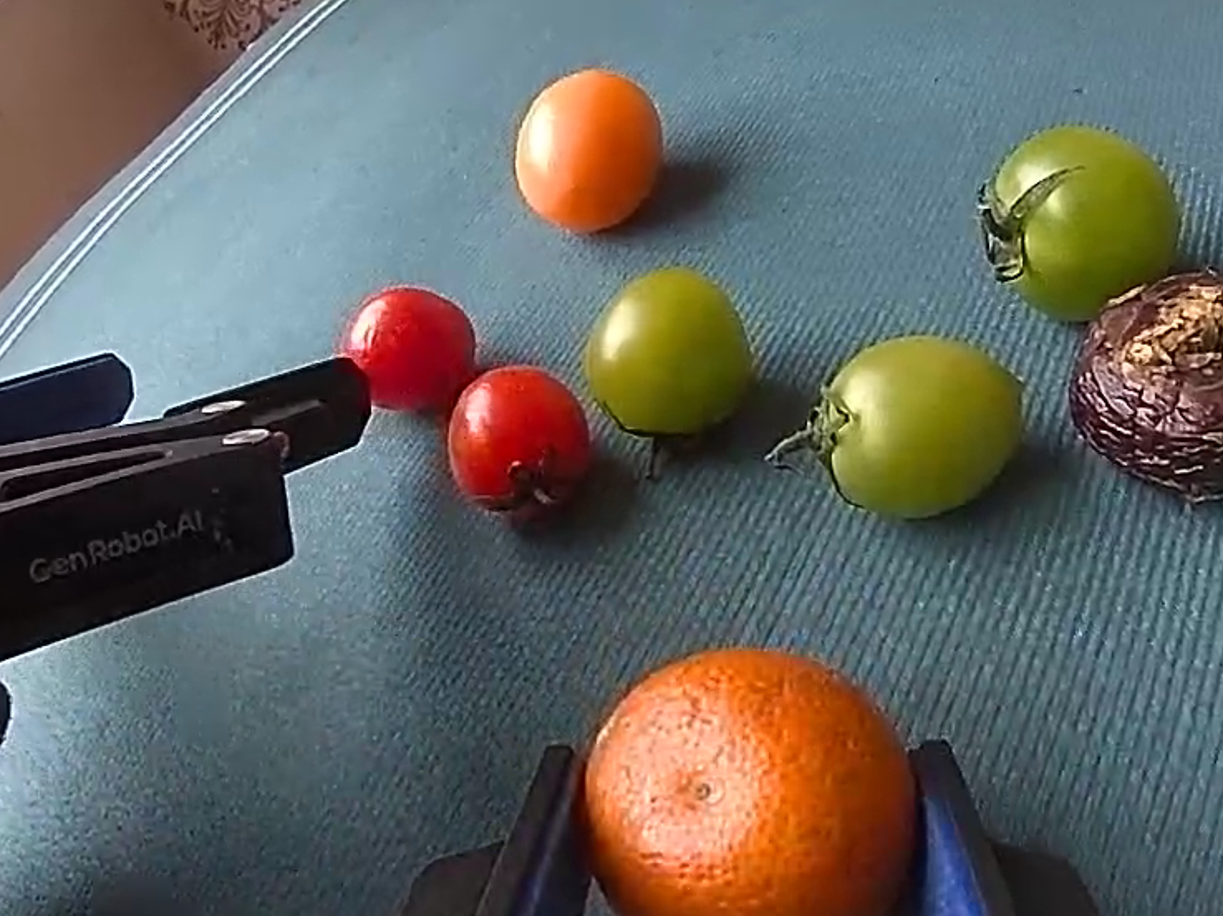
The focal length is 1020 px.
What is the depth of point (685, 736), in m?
0.106
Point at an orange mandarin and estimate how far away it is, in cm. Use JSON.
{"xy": [749, 812], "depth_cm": 9.9}
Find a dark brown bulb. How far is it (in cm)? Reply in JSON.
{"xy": [1197, 385], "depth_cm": 13.7}
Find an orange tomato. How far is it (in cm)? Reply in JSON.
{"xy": [587, 148], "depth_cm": 22.4}
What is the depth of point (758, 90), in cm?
26.9
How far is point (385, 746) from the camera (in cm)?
16.3
